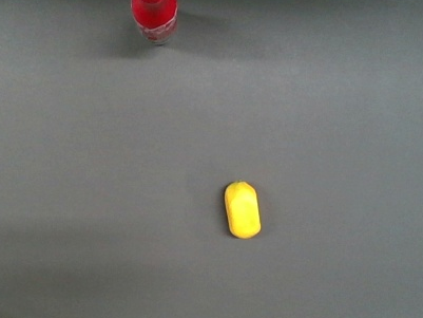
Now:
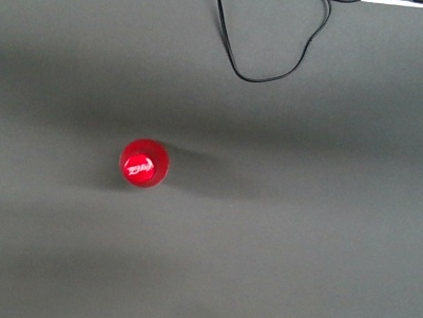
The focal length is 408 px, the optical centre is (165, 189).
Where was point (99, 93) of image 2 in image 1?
out of view
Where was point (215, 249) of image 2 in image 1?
[226, 109]
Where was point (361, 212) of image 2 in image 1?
[362, 64]
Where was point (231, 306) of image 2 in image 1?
[244, 164]
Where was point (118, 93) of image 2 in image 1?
out of view
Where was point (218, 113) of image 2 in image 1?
out of view
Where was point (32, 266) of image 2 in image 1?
[55, 138]
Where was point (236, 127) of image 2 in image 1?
out of view
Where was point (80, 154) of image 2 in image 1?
[92, 25]
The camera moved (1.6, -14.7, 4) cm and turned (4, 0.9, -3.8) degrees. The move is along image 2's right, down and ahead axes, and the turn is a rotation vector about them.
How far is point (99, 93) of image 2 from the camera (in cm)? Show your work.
Same point in image 1: out of view, so can't triangulate
Depth ≈ 52.1 cm
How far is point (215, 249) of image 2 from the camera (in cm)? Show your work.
Same point in image 1: (226, 109)
Lens distortion: small
With the camera's turn undone = (226, 109) rotated by (-4, -0.9, 3.8) degrees = (223, 142)
Shift in y = 142 − 249 = -107 px
Pixels from centre = 142 − 189 = -47 px
Depth = (focal length × move down − pixels from centre × move ahead) / shift = (408 × (-14.7) − (-47) × 4) / (-107) = (-5997.6 − (-188)) / (-107) = -5809.6 / (-107) = 54.3 cm
